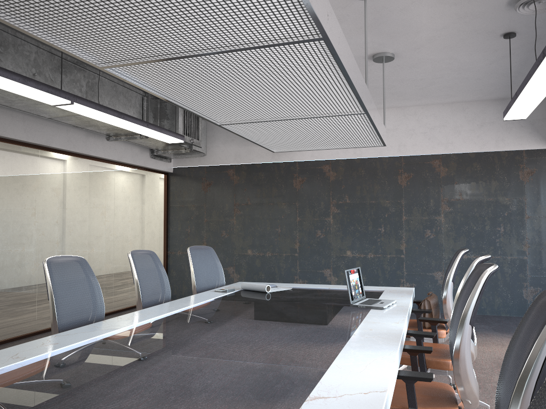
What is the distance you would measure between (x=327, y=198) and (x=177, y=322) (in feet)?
17.8

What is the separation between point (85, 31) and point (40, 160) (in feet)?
14.6

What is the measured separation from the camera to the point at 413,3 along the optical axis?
4221 millimetres

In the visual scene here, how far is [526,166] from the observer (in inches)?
284

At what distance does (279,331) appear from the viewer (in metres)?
2.78

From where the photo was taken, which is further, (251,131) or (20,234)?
(20,234)

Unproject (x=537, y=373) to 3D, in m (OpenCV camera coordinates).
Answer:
(0.69, 0.44, 1.23)

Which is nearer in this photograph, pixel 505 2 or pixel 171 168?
pixel 505 2

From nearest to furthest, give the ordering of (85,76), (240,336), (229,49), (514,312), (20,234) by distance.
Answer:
(229,49), (240,336), (85,76), (20,234), (514,312)

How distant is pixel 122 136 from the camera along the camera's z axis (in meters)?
6.69

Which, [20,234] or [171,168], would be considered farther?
[171,168]

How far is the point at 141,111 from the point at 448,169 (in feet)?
15.7

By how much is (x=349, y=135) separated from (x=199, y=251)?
2033 millimetres

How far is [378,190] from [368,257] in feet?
3.73

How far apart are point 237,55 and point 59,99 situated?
2.13m

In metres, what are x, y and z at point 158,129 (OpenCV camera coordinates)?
(-1.32, -0.87, 5.45)

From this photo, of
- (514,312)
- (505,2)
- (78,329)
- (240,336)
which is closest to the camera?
(240,336)

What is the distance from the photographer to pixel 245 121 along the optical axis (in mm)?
4202

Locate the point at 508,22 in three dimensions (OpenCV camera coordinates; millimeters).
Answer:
(2291, -1777, 4601)

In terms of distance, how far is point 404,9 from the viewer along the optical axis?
432 cm

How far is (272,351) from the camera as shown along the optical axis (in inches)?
92.0

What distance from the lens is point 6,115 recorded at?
5.56 m

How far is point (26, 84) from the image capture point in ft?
12.1
